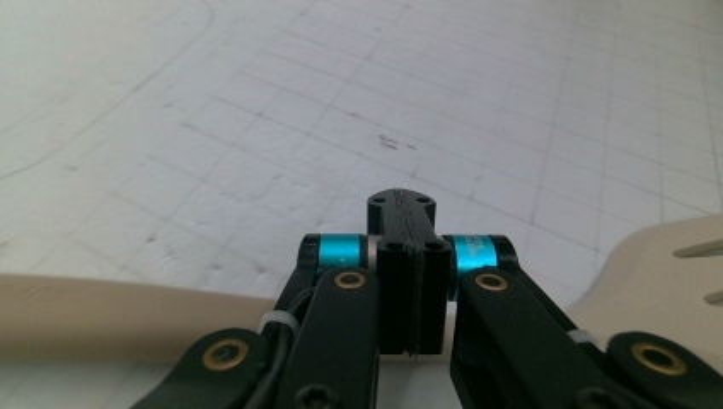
camera depth of the point at (705, 278): 0.12 metres
the point at (186, 215)/the point at (309, 290) farther from lens: The point at (186, 215)
the point at (343, 145) range from camera: 0.15 metres
camera depth of the point at (357, 149): 0.15 metres
estimated 3D distance, the point at (357, 149) to the point at (186, 215): 0.07 metres
